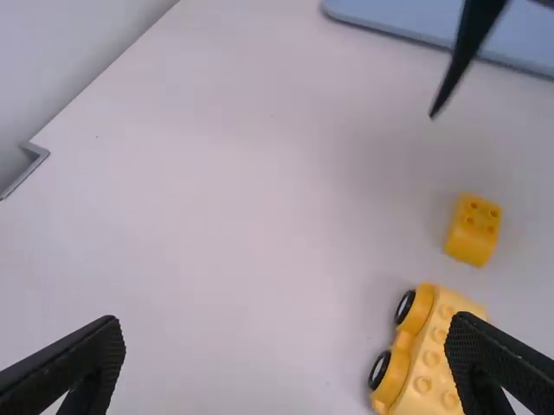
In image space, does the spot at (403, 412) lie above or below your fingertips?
Below
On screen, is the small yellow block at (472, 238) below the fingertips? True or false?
False
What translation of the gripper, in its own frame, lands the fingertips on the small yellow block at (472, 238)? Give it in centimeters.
right by 14.5 / down by 6.1 / forward by 15.5
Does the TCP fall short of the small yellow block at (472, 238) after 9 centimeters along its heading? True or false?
True
